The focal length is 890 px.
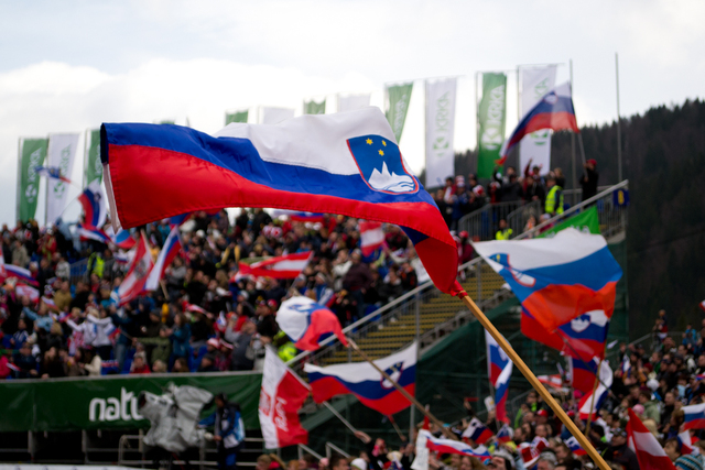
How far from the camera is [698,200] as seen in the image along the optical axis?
23312mm

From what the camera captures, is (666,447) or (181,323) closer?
(666,447)

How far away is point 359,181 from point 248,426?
11.8m

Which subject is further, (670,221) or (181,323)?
(670,221)

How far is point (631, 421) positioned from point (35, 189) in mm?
37373

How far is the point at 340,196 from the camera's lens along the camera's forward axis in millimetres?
6836

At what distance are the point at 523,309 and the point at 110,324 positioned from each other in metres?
12.7

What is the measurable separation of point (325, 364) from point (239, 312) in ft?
7.46

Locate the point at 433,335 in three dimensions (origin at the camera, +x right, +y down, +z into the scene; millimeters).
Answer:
(1815, 2247, 19844)

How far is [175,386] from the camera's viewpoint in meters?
18.0

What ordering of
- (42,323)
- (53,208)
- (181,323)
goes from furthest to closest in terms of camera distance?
(53,208) > (42,323) > (181,323)

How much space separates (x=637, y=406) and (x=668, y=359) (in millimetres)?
2883

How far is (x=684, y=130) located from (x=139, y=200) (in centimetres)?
2177

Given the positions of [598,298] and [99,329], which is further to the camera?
[99,329]

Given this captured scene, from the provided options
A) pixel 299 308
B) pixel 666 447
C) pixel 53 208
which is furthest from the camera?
pixel 53 208

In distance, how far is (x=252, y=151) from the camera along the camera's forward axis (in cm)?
679

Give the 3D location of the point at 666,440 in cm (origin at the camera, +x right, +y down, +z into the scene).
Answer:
(394, 258, 1109)

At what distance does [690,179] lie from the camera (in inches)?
938

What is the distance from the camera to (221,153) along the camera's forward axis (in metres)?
6.66

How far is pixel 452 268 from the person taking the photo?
7031 mm

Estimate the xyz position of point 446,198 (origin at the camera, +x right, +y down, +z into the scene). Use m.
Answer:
(2.54, -0.98, 23.83)

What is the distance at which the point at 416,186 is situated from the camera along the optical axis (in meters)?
7.20

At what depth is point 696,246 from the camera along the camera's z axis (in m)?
22.6
